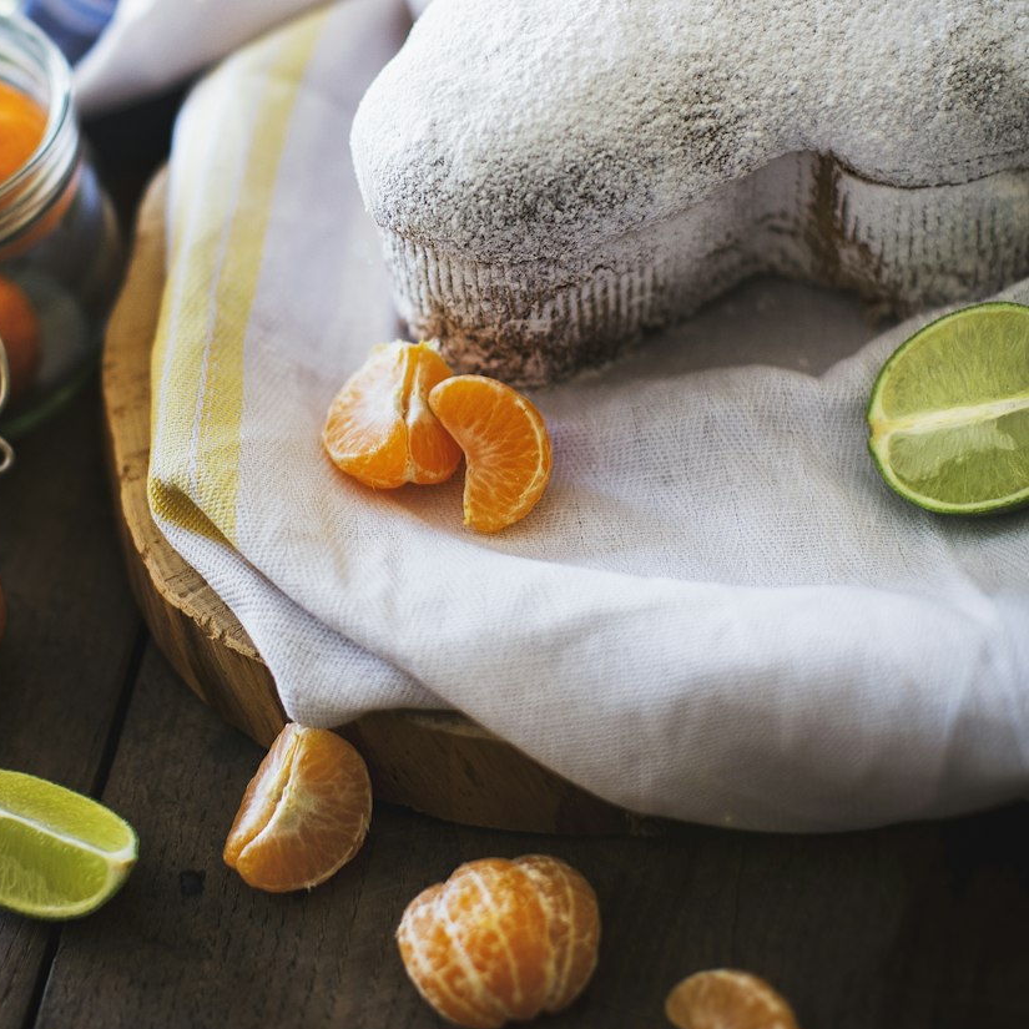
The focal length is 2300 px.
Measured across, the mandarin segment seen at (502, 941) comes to 42mm.
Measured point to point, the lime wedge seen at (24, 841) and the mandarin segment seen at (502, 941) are 108mm apart.
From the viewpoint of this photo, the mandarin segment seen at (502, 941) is 472mm away.
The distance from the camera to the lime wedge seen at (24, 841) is 502mm.
